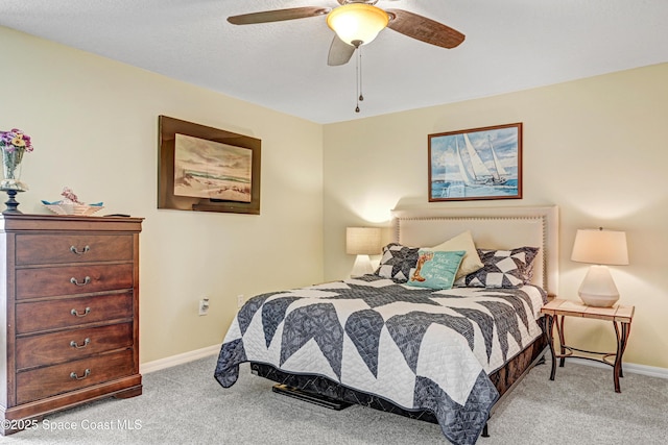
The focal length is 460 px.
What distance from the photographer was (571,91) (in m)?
3.72

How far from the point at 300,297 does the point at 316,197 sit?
2.39 m

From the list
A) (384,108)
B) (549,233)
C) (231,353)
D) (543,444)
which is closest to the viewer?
(543,444)

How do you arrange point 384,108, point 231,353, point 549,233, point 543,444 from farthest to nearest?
point 384,108, point 549,233, point 231,353, point 543,444

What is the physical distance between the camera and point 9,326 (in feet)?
7.93

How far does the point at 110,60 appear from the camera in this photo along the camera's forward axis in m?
3.28

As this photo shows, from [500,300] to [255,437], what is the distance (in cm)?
173

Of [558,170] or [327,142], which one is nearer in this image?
[558,170]

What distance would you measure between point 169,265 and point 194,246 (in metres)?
0.29

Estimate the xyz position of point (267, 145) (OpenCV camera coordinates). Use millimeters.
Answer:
(-666, -776, 4574)

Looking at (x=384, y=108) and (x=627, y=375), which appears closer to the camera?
(x=627, y=375)

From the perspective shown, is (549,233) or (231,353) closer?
(231,353)

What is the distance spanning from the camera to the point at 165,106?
3.64 m

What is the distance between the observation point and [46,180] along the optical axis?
2941mm

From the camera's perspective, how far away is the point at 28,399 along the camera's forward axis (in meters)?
2.47

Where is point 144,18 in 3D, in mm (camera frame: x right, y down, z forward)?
(-1088, -1175, 2615)

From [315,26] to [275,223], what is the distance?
7.59 ft

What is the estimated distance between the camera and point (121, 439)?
2350 millimetres

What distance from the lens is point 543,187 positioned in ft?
12.7

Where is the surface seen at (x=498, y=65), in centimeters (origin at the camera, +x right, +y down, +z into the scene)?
(121, -116, 336)

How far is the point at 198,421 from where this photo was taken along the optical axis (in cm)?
256

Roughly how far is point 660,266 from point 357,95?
2765 mm

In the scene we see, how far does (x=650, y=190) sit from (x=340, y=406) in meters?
2.78
